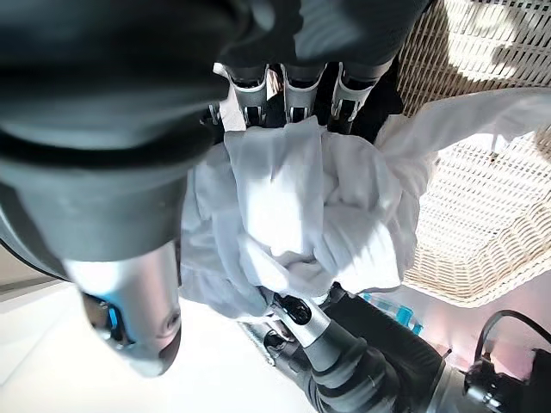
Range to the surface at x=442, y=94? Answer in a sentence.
The photo places the surface at x=442, y=94 at a depth of 31.0 cm.
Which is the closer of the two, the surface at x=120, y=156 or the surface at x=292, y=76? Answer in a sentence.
Of the surface at x=120, y=156 and the surface at x=292, y=76, the lower depth value goes to the surface at x=120, y=156.
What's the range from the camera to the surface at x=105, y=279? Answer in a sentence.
Looking through the camera, the surface at x=105, y=279 is about 7.5 cm away.
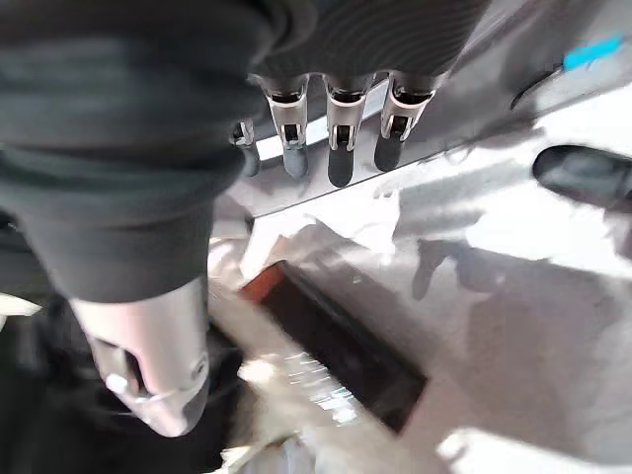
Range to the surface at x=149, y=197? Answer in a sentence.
The photo places the surface at x=149, y=197 at a depth of 5.3 cm.
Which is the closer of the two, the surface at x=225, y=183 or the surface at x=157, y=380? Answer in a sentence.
Of the surface at x=225, y=183 and the surface at x=157, y=380, the lower depth value goes to the surface at x=225, y=183.
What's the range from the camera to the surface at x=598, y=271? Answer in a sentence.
Looking through the camera, the surface at x=598, y=271 is about 39.4 cm away.
